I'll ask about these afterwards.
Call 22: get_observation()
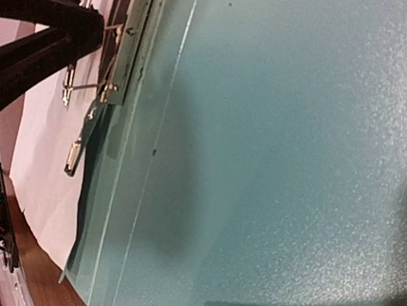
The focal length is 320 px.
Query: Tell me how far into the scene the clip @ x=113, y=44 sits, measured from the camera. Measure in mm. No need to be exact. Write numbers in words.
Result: One hundred thirty-seven millimetres
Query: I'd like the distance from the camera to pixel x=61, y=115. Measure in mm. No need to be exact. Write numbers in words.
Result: One hundred ninety-two millimetres
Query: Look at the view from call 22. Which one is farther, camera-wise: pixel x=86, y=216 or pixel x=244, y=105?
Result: Pixel x=86, y=216
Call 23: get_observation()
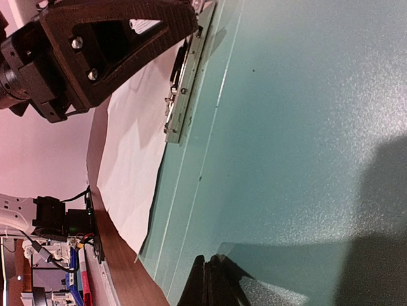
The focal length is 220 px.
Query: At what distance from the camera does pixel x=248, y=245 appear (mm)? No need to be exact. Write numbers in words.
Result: Eighty-six millimetres
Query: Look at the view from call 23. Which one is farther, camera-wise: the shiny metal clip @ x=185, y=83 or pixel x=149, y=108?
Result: Pixel x=149, y=108
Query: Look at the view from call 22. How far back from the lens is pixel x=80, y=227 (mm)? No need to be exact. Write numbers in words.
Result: One hundred seventy-two millimetres
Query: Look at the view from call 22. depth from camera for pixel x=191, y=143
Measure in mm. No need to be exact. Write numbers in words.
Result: One hundred eight millimetres
